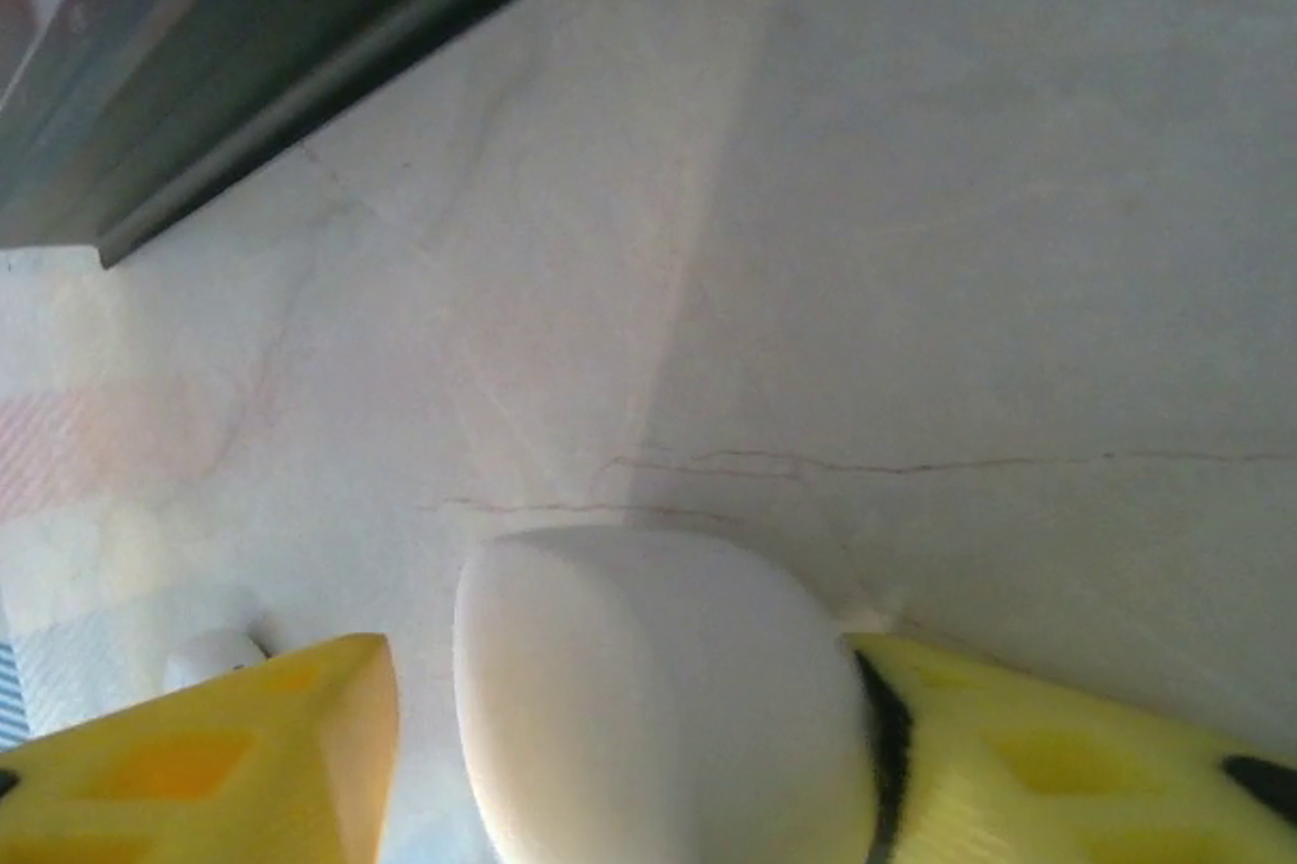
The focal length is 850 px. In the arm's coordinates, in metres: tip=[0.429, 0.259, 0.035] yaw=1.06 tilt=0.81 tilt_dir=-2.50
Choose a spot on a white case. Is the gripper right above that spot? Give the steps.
White case: at (654, 637)
Where the gripper would land: (614, 678)
Gap right in the picture ~ 0.011 m
Gap up in the picture ~ 0.012 m
Picture right, in the arm's axes = (cos(yaw), sin(yaw)) = (cos(1.06), sin(1.06)) = (0.489, 0.872)
Picture up, in the arm's axes = (-sin(yaw), cos(yaw)) = (-0.872, 0.489)
Move = gap right * picture right + gap up * picture up = 0.011 * (0.489, 0.872) + 0.012 * (-0.872, 0.489) = (-0.005, 0.015) m
New position = tip + move = (0.429, 0.259) + (-0.005, 0.015) = (0.424, 0.274) m
Distance to move = sqrt((-0.005)**2 + 0.015**2) = 0.016 m
Lined up (within 0.02 m)? 0.016 < 0.02, so yes
